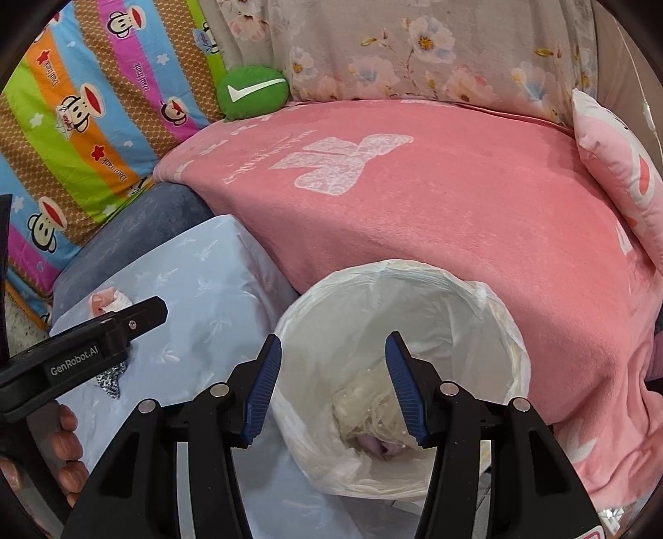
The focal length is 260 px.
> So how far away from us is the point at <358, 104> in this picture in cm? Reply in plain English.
It's about 75.5 cm away.
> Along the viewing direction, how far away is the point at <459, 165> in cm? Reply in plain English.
Its depth is about 37.3 cm.
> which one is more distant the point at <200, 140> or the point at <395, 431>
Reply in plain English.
Farther: the point at <200, 140>
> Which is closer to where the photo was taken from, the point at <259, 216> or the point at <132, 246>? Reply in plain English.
The point at <259, 216> is the nearer one.
